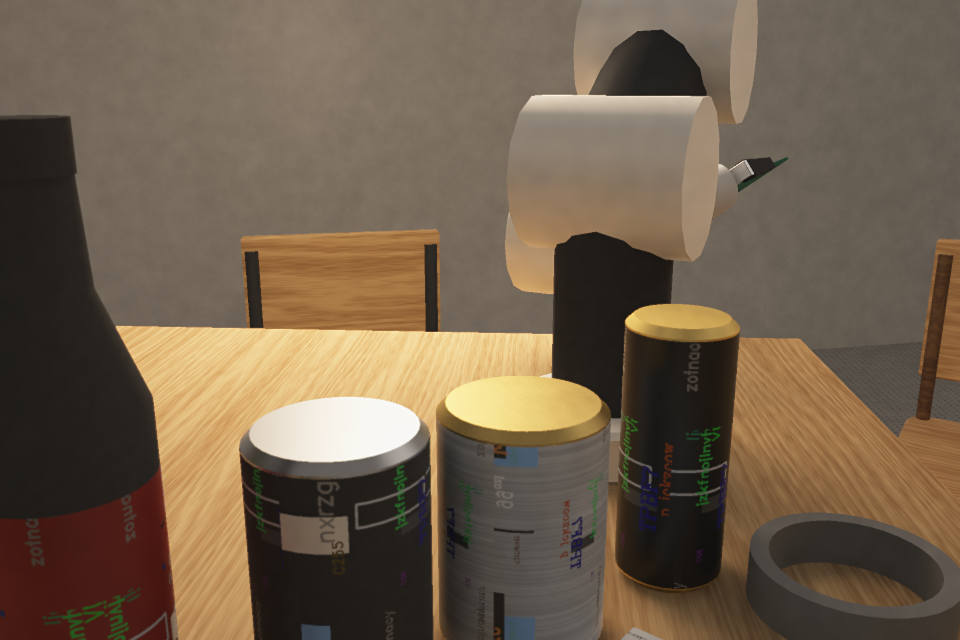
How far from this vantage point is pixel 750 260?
374.2cm

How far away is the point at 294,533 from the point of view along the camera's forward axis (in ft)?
1.05

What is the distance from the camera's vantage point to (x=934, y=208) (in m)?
3.87

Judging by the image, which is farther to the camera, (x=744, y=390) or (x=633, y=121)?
(x=744, y=390)

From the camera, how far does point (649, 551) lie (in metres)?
0.42

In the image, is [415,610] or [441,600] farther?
[441,600]

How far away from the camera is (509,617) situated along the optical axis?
35.9cm

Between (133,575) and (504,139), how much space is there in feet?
10.50

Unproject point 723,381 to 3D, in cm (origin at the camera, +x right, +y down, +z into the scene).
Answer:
(11.1, 2.8, 40.0)

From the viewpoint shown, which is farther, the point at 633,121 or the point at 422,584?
the point at 633,121

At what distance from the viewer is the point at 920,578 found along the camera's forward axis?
424 mm

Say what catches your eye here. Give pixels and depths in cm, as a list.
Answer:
- can (675,445): 40.4 cm

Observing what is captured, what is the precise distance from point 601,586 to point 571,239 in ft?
0.75

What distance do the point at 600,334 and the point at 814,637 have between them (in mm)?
218

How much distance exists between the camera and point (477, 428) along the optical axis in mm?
346

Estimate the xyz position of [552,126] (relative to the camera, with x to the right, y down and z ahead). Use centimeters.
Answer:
(4.3, -11.5, 52.4)

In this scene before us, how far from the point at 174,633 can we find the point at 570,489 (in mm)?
155

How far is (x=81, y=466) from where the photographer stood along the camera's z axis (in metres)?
0.27
